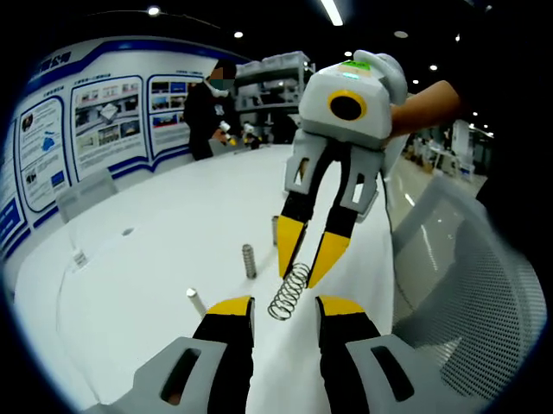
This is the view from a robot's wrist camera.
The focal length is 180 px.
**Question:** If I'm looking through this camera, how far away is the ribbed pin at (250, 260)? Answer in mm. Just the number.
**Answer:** 247

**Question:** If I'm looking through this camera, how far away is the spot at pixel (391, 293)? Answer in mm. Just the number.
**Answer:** 215

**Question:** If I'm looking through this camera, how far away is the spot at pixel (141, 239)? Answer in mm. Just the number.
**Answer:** 342

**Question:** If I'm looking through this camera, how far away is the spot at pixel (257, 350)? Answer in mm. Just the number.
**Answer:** 160

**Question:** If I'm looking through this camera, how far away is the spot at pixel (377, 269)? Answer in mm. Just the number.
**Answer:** 263

